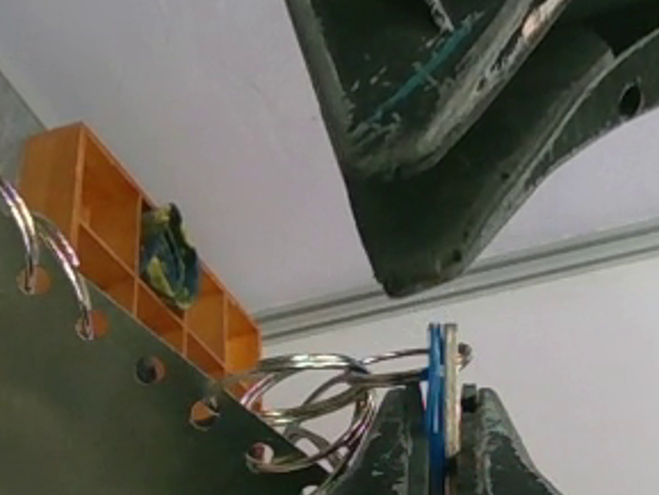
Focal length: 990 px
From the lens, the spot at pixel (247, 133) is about 92.1cm away.
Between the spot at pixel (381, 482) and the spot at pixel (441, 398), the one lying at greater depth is the spot at pixel (441, 398).
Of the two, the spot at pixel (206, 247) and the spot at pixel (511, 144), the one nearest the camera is the spot at pixel (511, 144).
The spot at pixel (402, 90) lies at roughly 15.7cm from the camera.
